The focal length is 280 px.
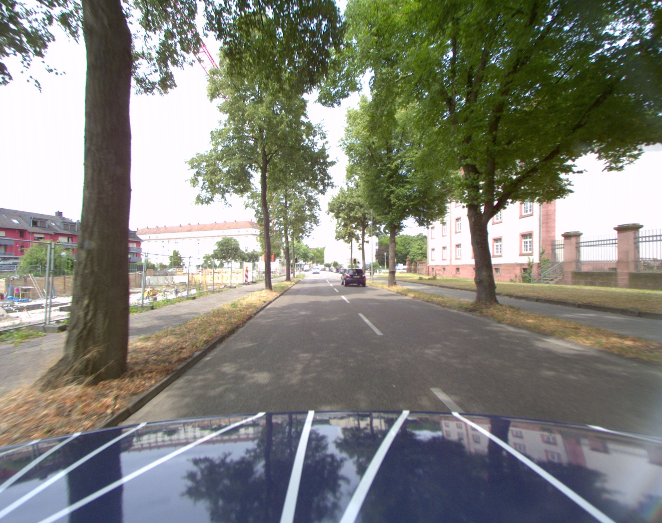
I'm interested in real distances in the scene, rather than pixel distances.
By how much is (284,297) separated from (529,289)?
45.1 ft

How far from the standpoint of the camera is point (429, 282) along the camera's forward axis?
24.9 metres

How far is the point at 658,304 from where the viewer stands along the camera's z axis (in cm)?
1014

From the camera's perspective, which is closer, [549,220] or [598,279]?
[598,279]

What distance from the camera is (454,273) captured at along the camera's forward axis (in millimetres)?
37350

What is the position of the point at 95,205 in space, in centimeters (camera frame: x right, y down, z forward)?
(-274, -65, 308)

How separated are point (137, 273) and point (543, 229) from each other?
235 ft

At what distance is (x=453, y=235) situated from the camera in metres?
37.7

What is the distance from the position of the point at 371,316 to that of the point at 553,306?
7.37 metres

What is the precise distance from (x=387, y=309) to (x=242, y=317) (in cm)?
561

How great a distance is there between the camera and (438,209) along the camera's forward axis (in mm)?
23099

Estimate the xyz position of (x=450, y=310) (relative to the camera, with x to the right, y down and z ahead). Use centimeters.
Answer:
(436, 184, 1066)

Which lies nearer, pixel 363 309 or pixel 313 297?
pixel 363 309

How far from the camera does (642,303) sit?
10.4 meters

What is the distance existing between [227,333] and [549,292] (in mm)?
15705

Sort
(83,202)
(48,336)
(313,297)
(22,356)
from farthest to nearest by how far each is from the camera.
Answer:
1. (313,297)
2. (48,336)
3. (22,356)
4. (83,202)

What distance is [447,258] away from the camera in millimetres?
39273

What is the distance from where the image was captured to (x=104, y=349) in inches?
122

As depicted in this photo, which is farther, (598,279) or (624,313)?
(598,279)

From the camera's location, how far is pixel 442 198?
20699 mm

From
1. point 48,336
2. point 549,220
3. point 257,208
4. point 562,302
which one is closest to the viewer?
point 48,336

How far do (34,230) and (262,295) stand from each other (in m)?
66.7

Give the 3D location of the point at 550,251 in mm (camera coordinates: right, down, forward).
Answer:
(16745, -696, 22885)
